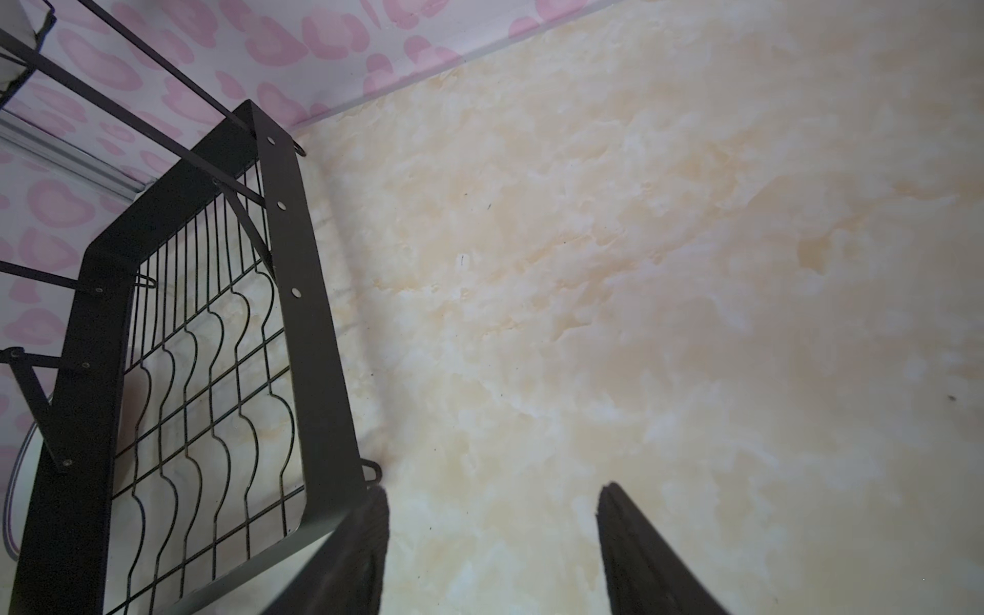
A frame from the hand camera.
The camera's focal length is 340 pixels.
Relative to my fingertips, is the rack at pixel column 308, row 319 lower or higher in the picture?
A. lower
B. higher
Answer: B. higher
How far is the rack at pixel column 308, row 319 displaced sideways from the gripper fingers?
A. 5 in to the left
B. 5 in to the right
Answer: A. 5 in to the left
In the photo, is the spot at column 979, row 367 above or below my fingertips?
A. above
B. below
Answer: A. above
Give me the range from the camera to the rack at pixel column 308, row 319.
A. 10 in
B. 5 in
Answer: A. 10 in
